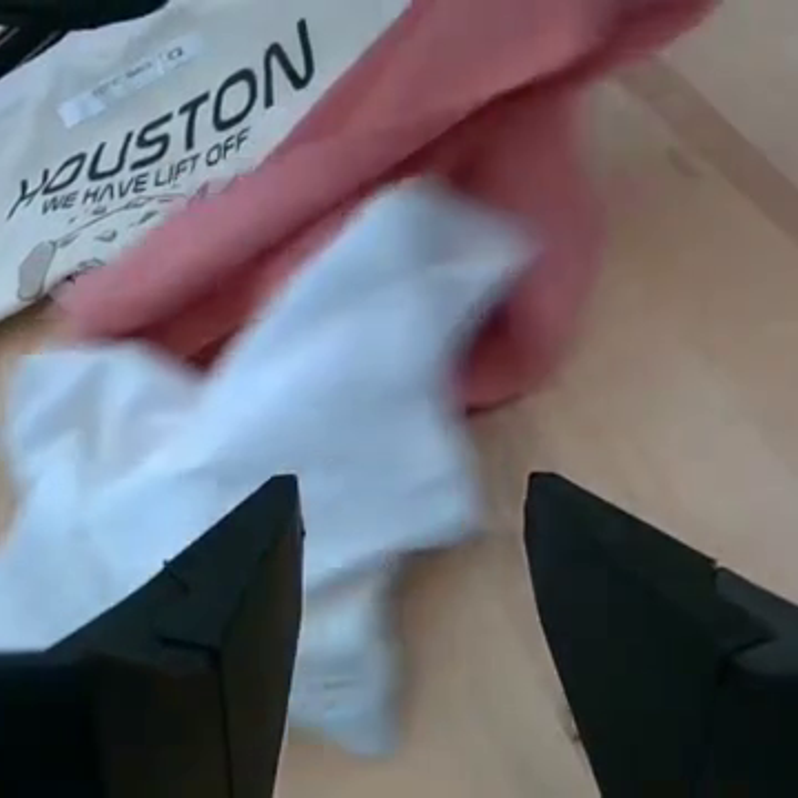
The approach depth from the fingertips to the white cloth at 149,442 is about 0.111m.
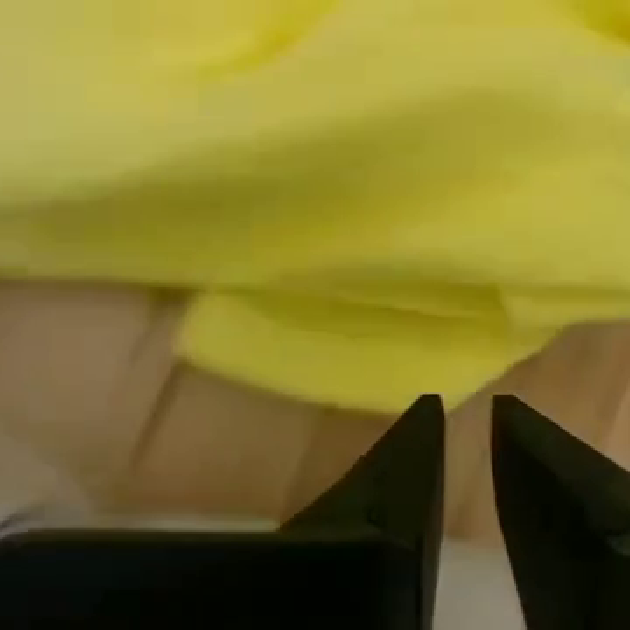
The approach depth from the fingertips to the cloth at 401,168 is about 0.024m.
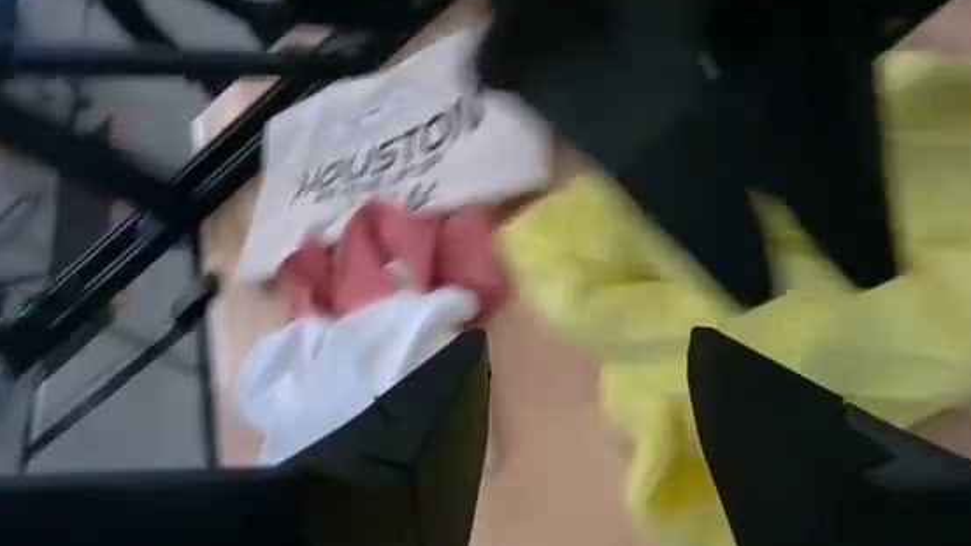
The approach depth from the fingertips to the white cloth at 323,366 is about 0.181m.
